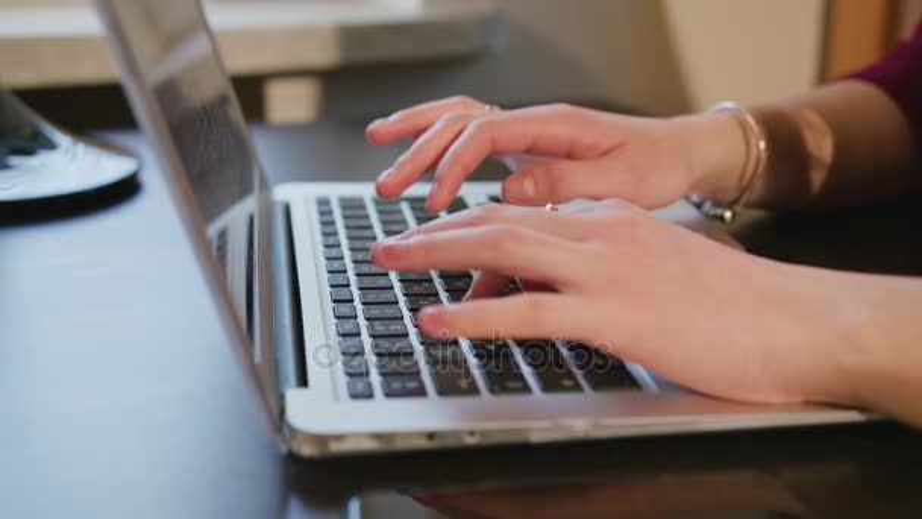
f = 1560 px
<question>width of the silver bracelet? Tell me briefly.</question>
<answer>Somewhere near 52 mm.</answer>
